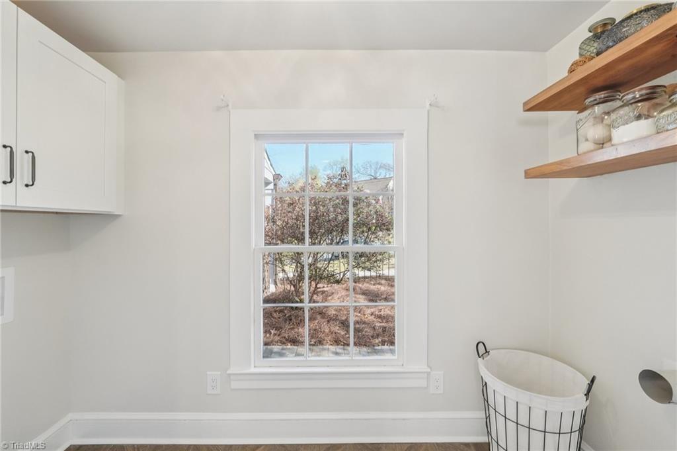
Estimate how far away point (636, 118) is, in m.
0.825
